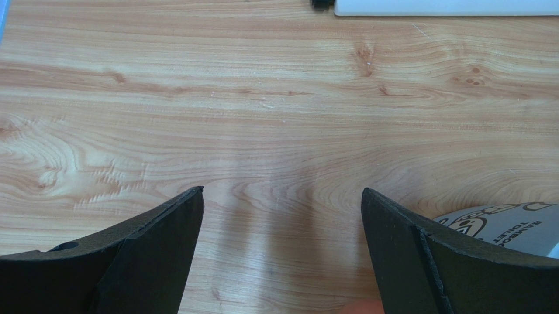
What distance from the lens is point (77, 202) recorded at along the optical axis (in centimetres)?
22.9

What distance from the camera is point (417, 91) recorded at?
232mm

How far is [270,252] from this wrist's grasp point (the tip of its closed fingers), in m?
0.09

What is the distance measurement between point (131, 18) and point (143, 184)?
0.15 m

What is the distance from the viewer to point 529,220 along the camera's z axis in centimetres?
13.2

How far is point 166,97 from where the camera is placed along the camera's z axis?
0.24m

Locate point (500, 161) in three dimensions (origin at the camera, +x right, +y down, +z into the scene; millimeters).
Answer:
(171, 1, 220)

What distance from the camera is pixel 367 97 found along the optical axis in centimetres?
23.2

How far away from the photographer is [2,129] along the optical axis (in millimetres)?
241

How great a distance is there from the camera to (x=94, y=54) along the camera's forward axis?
0.814 ft

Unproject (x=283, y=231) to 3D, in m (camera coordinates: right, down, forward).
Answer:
(0.000, 0.055, 0.219)

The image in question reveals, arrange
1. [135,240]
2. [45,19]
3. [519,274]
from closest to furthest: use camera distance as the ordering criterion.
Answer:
[519,274], [135,240], [45,19]

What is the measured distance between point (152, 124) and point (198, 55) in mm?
71

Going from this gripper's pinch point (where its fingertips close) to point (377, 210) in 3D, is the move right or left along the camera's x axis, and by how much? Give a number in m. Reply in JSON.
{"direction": "right", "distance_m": 0.042}

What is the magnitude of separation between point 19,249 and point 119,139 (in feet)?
0.38

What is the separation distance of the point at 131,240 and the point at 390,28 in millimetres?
250

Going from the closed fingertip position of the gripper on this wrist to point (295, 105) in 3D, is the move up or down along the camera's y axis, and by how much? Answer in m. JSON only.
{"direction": "up", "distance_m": 0.064}

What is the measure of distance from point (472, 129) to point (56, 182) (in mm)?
342

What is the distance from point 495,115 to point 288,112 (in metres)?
0.17

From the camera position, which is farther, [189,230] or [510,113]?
[510,113]

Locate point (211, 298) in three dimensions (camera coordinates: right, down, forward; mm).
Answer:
(-55, 105, 214)

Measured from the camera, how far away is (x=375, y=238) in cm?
12.6

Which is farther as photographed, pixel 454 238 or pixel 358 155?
pixel 358 155

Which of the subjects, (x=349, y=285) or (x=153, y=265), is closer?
(x=153, y=265)

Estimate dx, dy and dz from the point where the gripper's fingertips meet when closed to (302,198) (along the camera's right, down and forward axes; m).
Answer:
(0.016, 0.011, 0.073)

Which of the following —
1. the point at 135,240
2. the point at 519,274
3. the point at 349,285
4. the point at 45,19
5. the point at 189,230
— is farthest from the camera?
the point at 45,19

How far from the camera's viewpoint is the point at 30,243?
0.739 feet
